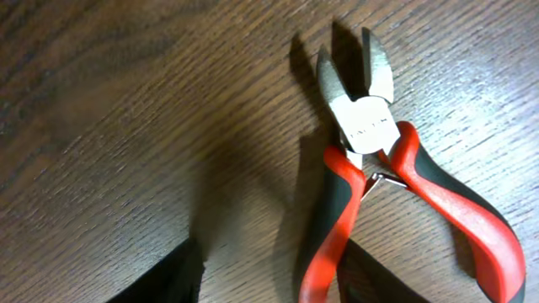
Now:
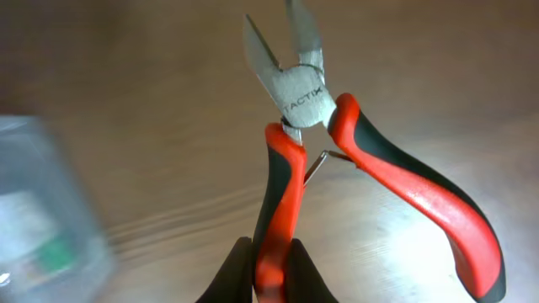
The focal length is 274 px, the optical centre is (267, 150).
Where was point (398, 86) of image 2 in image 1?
out of view
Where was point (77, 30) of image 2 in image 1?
out of view
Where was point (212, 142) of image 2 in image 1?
out of view
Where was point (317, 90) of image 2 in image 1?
moved
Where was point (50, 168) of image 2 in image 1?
out of view
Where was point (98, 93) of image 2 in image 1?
out of view
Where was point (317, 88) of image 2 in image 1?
moved
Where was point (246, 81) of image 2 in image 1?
out of view
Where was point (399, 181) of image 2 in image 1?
moved
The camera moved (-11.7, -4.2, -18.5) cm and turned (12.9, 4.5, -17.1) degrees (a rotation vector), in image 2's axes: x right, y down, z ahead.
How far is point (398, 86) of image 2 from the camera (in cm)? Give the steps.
In image 1: out of view, so can't triangulate
Depth by eye: about 24.3 cm
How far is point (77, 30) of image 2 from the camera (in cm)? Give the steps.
In image 1: out of view, so can't triangulate
Depth by eye: about 23.6 cm
